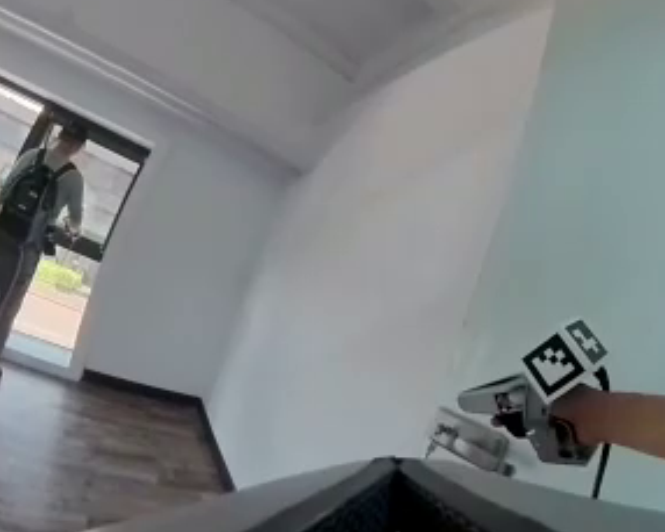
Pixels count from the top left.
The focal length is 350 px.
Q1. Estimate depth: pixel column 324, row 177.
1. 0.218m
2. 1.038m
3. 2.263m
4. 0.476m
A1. 3. 2.263m

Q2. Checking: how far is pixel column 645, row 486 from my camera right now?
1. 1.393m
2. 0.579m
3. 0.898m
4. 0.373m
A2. 4. 0.373m

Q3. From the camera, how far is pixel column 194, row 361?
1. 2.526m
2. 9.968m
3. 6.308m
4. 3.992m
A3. 1. 2.526m

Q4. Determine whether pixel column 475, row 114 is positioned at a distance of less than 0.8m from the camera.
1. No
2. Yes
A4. 1. No

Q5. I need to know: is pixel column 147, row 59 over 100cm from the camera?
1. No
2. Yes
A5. 2. Yes

